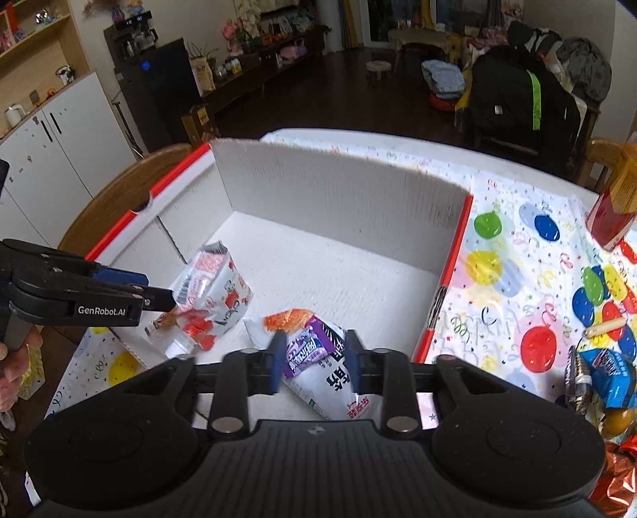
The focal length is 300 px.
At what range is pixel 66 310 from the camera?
11.0cm

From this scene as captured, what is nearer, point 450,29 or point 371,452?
point 371,452

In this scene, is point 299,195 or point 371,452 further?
point 299,195

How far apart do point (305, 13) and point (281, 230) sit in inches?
165.89

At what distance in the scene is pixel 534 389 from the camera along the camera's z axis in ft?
0.634

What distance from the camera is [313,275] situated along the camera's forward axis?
0.302 m

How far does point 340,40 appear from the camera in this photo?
347.6cm

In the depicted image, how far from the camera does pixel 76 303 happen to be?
114 mm

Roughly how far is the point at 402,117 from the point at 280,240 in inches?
81.19

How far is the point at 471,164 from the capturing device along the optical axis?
38.8 centimetres

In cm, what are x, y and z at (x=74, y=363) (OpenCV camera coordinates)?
(-29.6, 11.9, 26.3)

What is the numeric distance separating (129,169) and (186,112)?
5.790ft

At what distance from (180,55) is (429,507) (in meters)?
2.372

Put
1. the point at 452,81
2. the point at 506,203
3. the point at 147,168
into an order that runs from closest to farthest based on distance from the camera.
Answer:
the point at 506,203 < the point at 147,168 < the point at 452,81

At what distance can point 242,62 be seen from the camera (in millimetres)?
2331

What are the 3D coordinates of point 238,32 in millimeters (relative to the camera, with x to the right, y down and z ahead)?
(-775, -2352, 2244)

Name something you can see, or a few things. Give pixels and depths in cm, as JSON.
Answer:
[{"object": "loose purple candy", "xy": [308, 351], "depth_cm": 20.5}]

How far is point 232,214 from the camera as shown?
37.7cm
